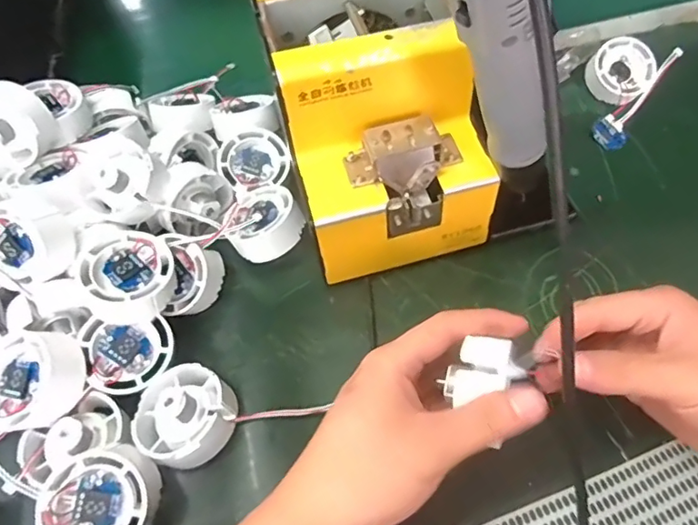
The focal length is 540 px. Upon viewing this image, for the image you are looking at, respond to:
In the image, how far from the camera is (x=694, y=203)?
40.9 cm

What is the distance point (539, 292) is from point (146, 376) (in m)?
0.265

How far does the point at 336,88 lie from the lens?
0.313 m

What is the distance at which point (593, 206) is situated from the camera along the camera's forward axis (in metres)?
0.414

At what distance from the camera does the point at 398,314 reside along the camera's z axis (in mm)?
375

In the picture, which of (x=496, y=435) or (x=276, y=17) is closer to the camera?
(x=496, y=435)

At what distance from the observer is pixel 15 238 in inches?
13.44

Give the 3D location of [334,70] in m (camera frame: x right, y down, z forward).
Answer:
(-0.007, -0.110, 0.304)

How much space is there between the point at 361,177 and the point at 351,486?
18.1cm

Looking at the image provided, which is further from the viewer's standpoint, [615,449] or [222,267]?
[222,267]

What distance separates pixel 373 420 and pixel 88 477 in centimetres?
16.3

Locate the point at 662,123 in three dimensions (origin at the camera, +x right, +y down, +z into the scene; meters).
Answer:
(0.277, -0.123, 0.450)

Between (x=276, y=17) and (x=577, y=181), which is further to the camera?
(x=577, y=181)

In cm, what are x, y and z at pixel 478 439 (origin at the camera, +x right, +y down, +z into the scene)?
(5.8, 7.8, 23.8)

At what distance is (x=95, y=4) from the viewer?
0.680m

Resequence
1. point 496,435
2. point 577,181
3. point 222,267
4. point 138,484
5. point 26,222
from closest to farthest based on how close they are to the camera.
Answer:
1. point 496,435
2. point 138,484
3. point 26,222
4. point 222,267
5. point 577,181

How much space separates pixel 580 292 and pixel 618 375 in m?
0.121

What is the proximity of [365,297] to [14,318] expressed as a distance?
220 millimetres

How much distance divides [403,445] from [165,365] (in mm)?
177

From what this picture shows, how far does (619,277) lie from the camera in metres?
0.378

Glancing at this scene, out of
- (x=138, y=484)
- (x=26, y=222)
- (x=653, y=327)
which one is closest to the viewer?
(x=653, y=327)

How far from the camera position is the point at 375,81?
0.315 metres

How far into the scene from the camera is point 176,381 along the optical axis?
1.130 feet
